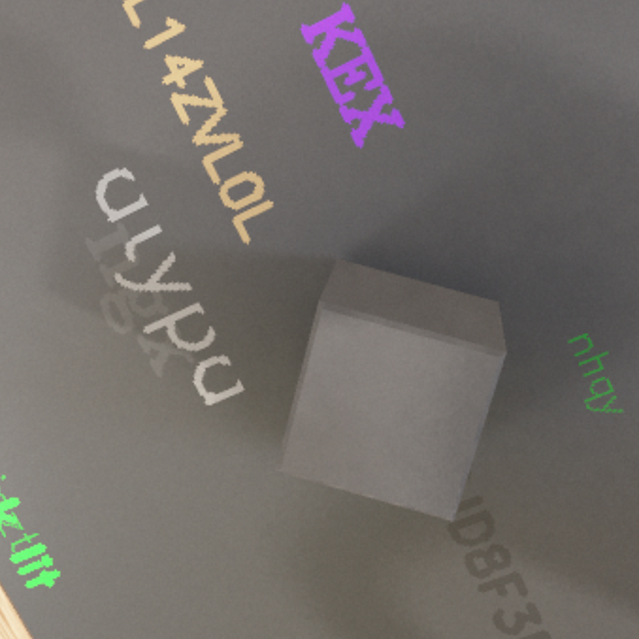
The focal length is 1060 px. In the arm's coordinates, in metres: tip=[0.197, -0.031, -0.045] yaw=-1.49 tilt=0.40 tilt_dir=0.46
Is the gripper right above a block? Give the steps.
Block: pixel (394, 389)
Where the gripper would land: (398, 445)
Offset right in the image ~ 0.000 m
Offset up in the image ~ 0.008 m
Image right, in the arm's axes = (cos(yaw), sin(yaw)) = (cos(-1.49), sin(-1.49)) = (0.081, -0.997)
Image up, in the arm's axes = (-sin(yaw), cos(yaw)) = (0.997, 0.081)
Move = offset right * image right + offset up * image up = 0.000 * (0.081, -0.997) + 0.008 * (0.997, 0.081) = (0.008, 0.001) m
New position = tip + move = (0.197, -0.031) + (0.008, 0.001) = (0.205, -0.030) m
Distance to move = sqrt(0.008**2 + 0.001**2) = 0.008 m
Lined up (within 0.02 m)? 0.008 < 0.02, so yes
